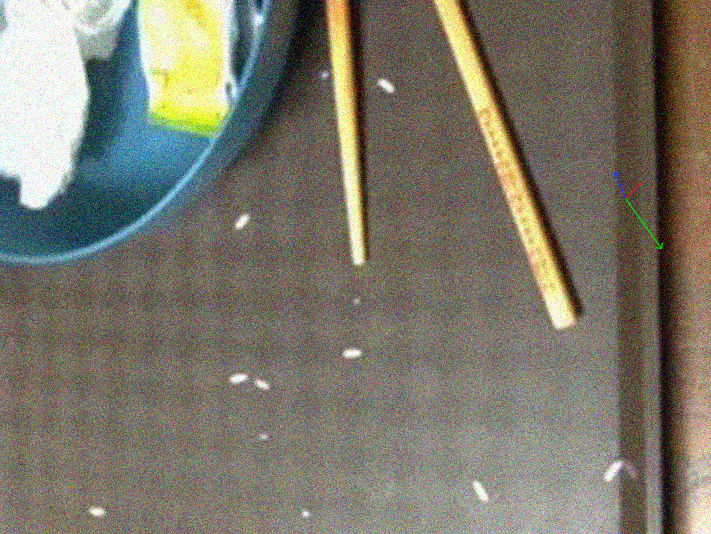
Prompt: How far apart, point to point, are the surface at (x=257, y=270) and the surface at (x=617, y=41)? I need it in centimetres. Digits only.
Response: 14.8

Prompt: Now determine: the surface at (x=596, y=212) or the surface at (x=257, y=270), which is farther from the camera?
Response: surface at (x=257, y=270)

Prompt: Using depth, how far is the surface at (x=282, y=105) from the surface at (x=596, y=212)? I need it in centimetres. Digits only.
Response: 11.9

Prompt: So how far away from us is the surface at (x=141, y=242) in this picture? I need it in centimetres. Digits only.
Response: 38.4

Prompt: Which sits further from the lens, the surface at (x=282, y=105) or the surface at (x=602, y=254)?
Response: surface at (x=282, y=105)

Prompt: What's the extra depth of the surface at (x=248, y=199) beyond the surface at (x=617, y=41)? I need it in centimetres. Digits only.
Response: 6.5

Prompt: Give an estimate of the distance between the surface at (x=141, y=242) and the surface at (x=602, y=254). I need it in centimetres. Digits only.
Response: 17.8

